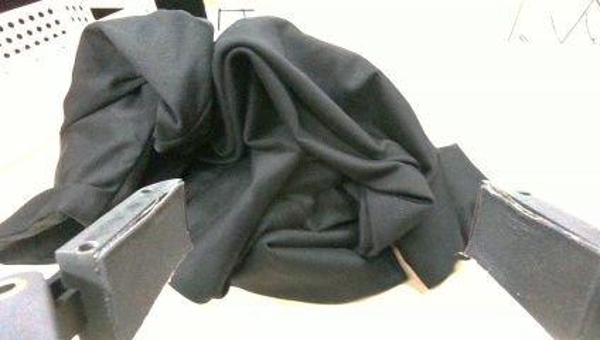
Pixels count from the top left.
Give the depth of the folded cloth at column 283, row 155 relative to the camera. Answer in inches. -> About 6.3 inches from the camera.
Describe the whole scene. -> A crumpled piece of black or dark grey fabric lies in a heap on a pale surface. Two dark gripper fingers reach in from the left and right sides. Part of a white object with rows of holes shows in the upper left corner.
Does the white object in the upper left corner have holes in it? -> Yes, it has rows of small holes.
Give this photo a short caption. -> Crumpled dark cloth before a gripper
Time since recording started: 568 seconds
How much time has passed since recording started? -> 568 seconds have passed since recording started.
